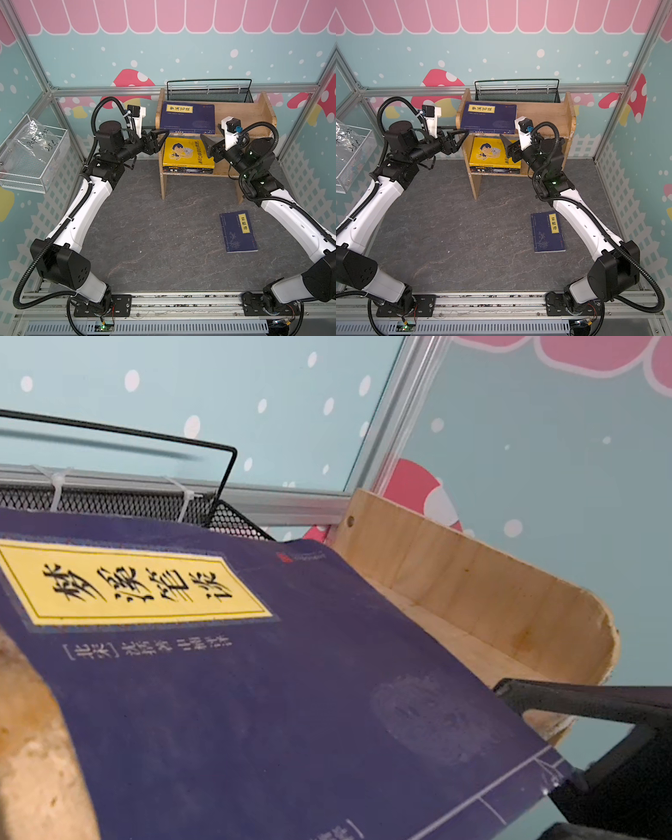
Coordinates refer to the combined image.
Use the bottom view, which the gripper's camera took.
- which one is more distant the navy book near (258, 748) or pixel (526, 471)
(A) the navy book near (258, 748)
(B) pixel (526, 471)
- B
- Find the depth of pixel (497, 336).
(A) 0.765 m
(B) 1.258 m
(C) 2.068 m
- A
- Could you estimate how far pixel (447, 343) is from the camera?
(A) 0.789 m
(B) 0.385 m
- A
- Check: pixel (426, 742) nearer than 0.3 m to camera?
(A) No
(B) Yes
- B
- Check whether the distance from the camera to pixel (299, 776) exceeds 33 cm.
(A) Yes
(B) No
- B
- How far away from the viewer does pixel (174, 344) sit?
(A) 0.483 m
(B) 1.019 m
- A
